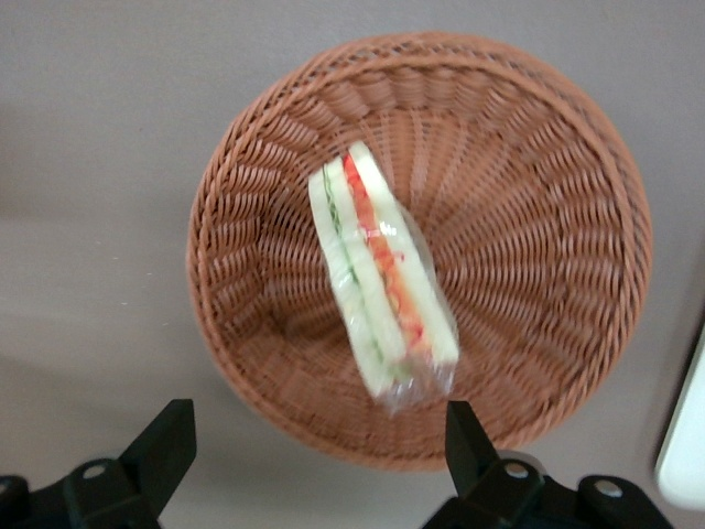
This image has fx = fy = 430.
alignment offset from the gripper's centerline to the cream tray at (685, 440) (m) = 0.289 right; 0.120 down
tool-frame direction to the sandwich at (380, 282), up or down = up
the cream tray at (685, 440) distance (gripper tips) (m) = 0.358
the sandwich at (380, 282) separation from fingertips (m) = 0.083
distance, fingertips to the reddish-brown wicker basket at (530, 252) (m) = 0.205
